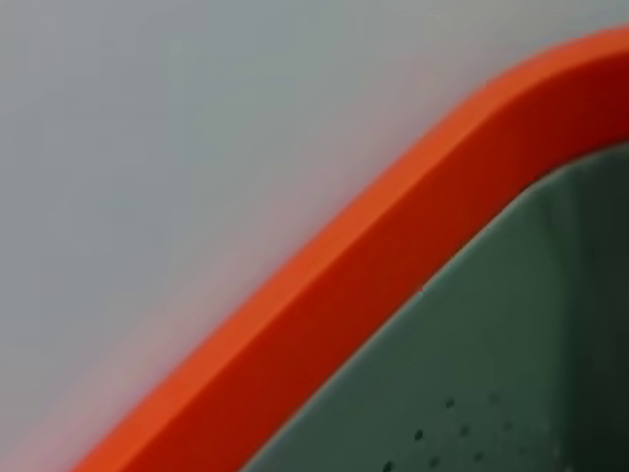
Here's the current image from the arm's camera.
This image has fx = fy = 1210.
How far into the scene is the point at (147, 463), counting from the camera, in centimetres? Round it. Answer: 21
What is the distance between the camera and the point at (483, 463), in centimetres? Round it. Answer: 27
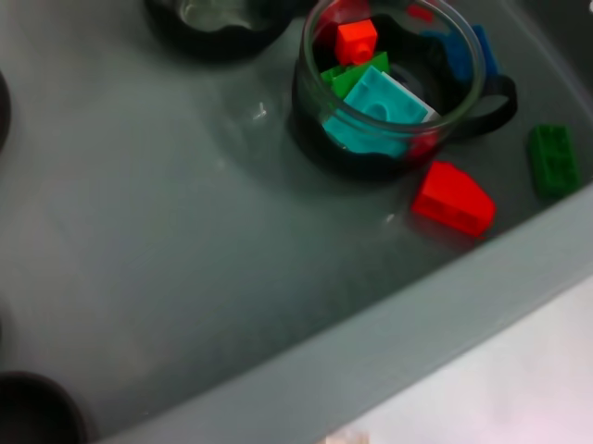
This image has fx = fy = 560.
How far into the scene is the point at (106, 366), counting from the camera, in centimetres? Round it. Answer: 22
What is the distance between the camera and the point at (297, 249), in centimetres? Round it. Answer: 25
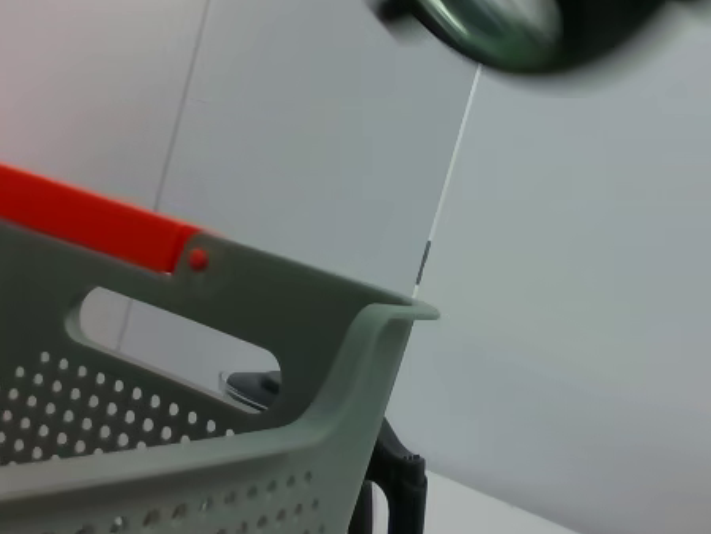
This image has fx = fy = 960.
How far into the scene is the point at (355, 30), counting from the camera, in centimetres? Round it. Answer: 80
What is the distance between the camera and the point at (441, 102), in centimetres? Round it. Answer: 89
